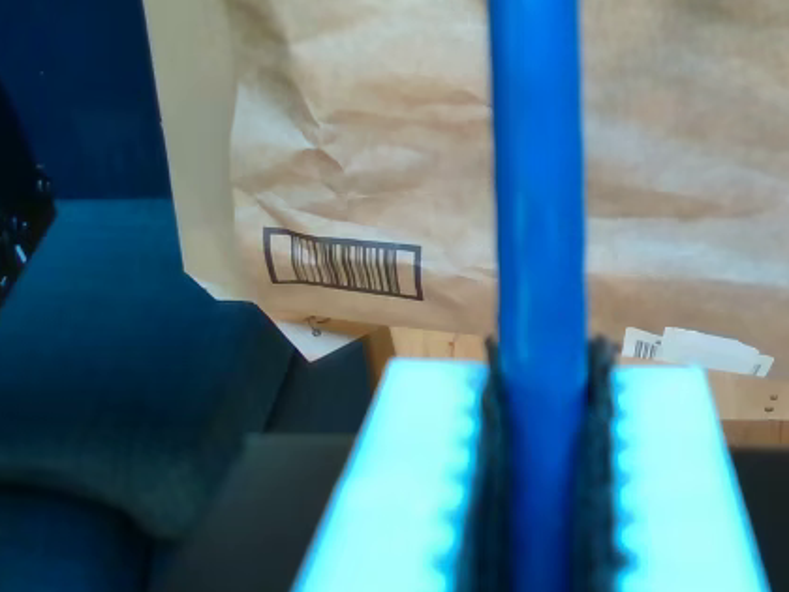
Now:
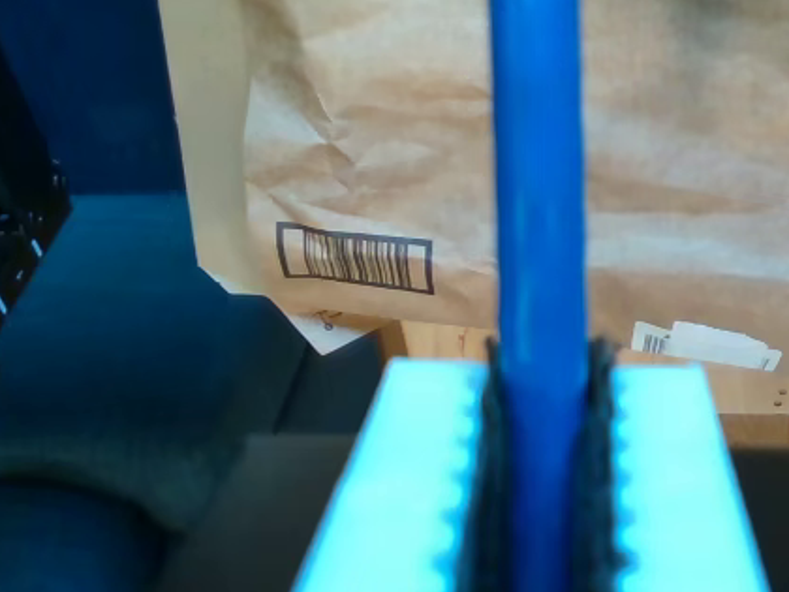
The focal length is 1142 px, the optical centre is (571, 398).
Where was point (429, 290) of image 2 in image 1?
[418, 296]
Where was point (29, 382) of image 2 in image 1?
[13, 389]
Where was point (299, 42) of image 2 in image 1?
[287, 46]
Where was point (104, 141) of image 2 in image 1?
[89, 146]
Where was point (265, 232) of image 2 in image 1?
[252, 237]
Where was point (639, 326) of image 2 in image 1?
[630, 331]
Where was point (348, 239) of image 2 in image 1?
[336, 245]
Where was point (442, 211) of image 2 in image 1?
[431, 216]
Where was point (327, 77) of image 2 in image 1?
[315, 82]
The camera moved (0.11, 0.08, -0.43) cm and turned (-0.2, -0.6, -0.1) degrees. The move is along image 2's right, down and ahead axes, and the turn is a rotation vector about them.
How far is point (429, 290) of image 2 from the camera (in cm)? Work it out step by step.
Same point in image 1: (418, 296)
Lens distortion: small
Without the rotation = (418, 296) rotated by (0.2, 0.6, 0.1) degrees = (430, 292)
Disparity in y = 292 - 290 = 2 px, too small to triangulate
Estimated depth ~ 57.5 cm
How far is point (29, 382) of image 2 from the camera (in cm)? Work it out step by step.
Same point in image 1: (13, 389)
Lens distortion: small
Without the rotation = (13, 389) rotated by (0.2, 0.6, 0.1) degrees = (28, 384)
Disparity in y = 384 - 382 = 2 px, too small to triangulate
Estimated depth ~ 100.3 cm
